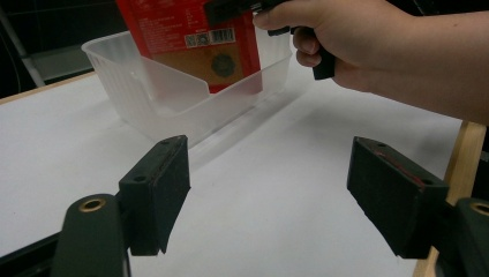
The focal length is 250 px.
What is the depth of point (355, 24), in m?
0.204
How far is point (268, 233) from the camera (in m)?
0.193
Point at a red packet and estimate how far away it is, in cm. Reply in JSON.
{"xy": [212, 53], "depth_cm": 29.4}
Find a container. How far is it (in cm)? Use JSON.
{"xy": [162, 99], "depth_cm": 33.7}
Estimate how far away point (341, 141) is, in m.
0.281
